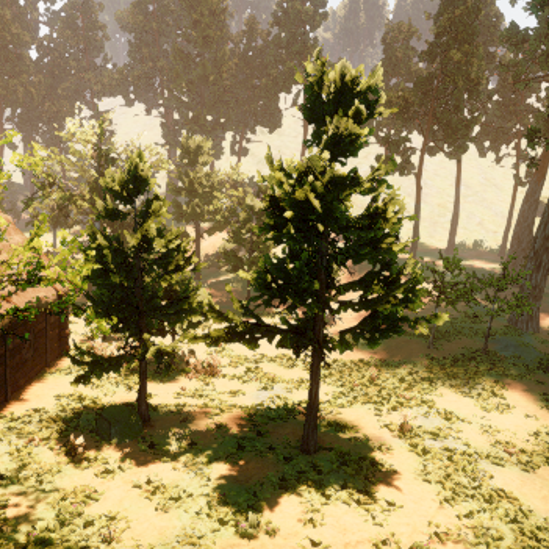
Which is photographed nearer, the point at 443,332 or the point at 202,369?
the point at 202,369

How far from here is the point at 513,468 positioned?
15532mm

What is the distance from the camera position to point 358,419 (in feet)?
59.0

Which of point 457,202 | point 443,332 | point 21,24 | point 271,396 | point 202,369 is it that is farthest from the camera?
point 21,24

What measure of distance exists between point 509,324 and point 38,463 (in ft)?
96.3

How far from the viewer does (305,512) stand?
12833mm

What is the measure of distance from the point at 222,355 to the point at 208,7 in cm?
5096

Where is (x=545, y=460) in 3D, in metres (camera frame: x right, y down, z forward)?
(9.05, 6.26, 16.15)

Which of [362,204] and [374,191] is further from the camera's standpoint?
[362,204]

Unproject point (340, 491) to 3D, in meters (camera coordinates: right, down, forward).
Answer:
(1.88, 6.19, 13.65)

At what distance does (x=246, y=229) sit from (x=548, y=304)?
25.0 m

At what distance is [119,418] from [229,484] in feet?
15.7

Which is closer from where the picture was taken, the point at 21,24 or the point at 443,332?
the point at 443,332

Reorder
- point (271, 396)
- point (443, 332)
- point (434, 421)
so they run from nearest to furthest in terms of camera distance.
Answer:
point (434, 421)
point (271, 396)
point (443, 332)

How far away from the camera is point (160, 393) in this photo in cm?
2115

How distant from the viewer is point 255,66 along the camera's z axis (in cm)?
6472

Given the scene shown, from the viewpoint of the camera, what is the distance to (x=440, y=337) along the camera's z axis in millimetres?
31293

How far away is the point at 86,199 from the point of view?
3976 centimetres

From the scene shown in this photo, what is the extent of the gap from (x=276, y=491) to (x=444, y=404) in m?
9.63

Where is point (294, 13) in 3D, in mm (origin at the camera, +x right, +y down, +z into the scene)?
(2352, -28850, 58787)

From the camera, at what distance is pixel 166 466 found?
14.7 m

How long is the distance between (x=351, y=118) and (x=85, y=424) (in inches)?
513

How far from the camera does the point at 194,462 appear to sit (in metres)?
14.8
